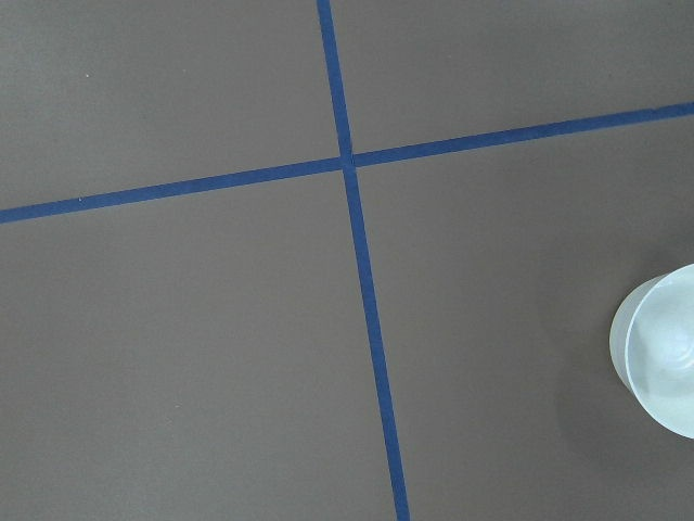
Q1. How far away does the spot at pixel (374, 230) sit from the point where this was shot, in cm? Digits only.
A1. 38.7

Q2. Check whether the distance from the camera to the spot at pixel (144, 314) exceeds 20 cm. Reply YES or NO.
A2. YES

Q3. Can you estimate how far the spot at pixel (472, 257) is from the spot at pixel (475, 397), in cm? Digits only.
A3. 10.7

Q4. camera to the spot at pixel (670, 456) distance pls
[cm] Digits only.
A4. 38.5

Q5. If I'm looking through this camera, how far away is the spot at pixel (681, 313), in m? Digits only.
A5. 0.378

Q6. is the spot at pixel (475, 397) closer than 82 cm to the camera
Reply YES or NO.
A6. YES

